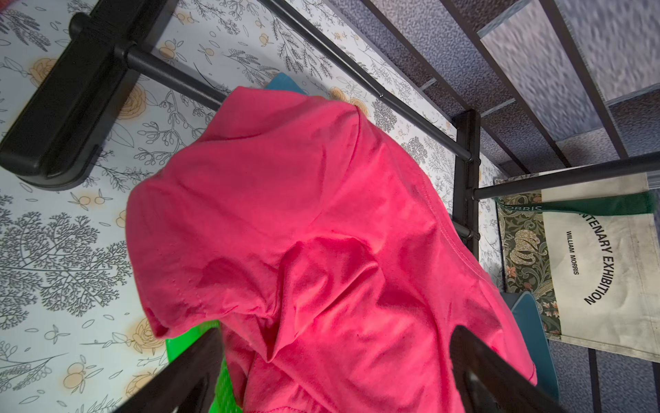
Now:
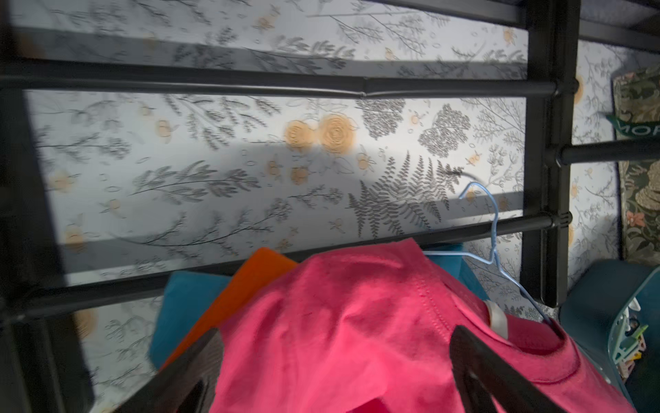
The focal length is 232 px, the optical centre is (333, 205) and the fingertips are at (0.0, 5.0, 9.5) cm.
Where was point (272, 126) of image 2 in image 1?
[325, 82]
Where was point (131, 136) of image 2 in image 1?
[243, 28]
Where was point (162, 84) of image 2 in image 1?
[282, 10]
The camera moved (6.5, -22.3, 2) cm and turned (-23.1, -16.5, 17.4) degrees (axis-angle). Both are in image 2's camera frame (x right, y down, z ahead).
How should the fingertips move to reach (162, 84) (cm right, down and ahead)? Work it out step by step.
In image 1: (282, 10)
Lens distortion: small, but non-square pixels can throw off triangulation
Depth by eye: about 18.3 cm
Right of the camera: about -13.5 cm
Down from the camera: about -8.9 cm
From the fingertips = (right, down, depth) - fingertips = (-13.5, -8.9, 18.3) - (0.0, 5.0, 9.5) = (-13.5, -13.9, 8.8) cm
Between the fingers? no
